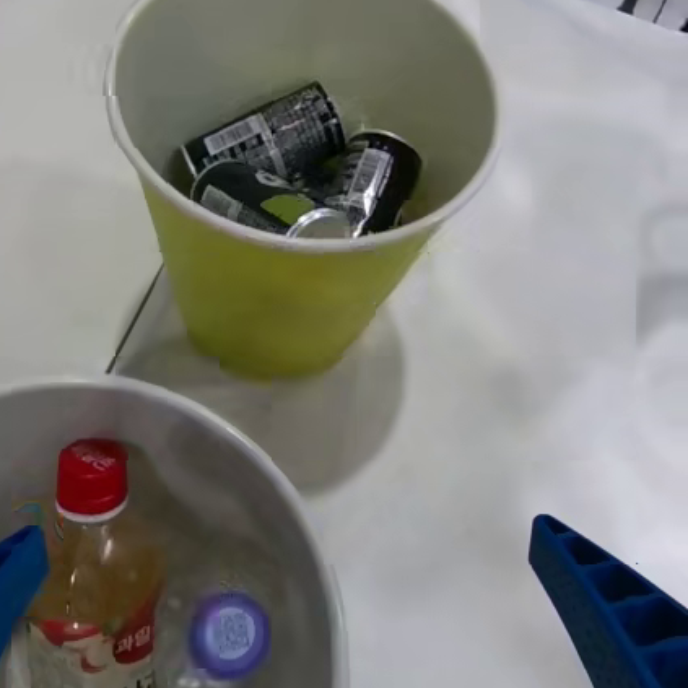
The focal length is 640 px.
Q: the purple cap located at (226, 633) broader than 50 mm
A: No.
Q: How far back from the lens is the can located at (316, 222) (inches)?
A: ~13.0 in.
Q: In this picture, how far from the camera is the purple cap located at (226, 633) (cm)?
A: ~23.9 cm.
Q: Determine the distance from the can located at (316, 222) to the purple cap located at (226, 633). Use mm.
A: ~200 mm.
